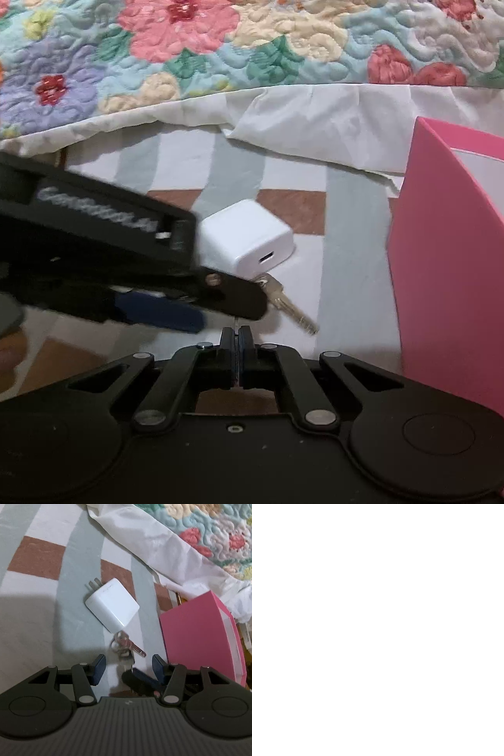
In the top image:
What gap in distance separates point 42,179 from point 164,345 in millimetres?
144

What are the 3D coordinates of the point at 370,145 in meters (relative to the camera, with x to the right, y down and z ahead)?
(0.123, -0.110, 0.266)

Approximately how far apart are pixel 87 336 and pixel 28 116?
0.31 m

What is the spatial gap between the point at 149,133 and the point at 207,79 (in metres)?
0.11

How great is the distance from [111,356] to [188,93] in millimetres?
284

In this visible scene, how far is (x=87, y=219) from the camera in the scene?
0.204 ft

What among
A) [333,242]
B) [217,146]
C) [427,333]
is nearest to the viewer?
[427,333]

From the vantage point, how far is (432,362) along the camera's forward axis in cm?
10.6

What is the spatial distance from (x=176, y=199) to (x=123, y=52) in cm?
21.4

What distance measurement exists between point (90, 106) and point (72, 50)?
90 mm

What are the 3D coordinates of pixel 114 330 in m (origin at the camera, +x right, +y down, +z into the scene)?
(-0.101, 0.057, 0.188)

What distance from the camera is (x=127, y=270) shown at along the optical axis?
7.6 cm

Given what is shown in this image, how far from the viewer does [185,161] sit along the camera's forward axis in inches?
13.03

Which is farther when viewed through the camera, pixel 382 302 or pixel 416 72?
pixel 416 72

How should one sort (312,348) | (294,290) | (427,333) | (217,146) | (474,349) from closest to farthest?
(474,349), (427,333), (312,348), (294,290), (217,146)

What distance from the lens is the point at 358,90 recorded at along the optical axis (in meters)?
0.24

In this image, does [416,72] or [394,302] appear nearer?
[394,302]

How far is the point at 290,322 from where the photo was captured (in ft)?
0.59

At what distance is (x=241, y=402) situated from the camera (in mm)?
145

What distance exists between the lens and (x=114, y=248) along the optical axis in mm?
66

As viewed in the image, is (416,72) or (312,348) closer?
(312,348)

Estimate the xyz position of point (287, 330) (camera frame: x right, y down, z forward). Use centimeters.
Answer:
(2.3, 4.9, 17.6)

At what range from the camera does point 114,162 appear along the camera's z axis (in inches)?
13.67
